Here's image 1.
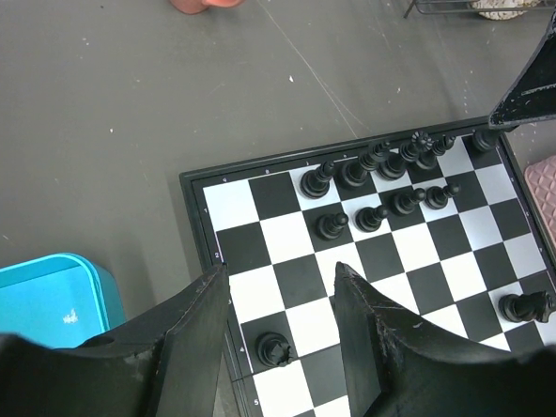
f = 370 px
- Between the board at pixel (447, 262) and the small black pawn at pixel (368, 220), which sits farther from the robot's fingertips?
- The board.
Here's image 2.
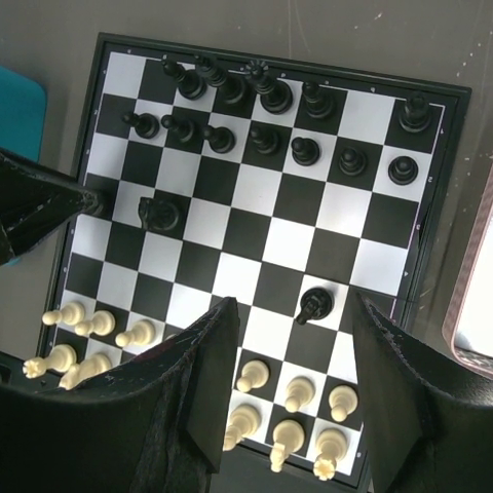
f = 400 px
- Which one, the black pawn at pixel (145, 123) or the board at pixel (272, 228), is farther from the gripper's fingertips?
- The black pawn.
